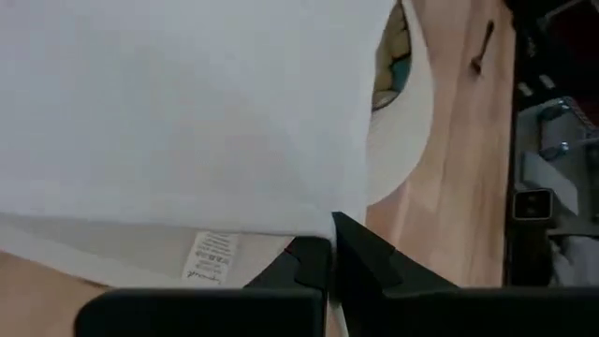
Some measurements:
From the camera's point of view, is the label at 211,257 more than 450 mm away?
no

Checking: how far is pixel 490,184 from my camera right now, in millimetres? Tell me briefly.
The distance between the lens and pixel 490,184 is 417 mm.

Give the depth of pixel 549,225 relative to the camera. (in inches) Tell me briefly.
From the lens, pixel 549,225 is about 14.9 in away.

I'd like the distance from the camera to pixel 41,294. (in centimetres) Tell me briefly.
The camera sees pixel 41,294 at a depth of 15.0 cm.

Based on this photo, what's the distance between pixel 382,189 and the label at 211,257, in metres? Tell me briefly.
Between pixel 382,189 and the label at 211,257, the distance is 0.174 m.

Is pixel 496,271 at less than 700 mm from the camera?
yes

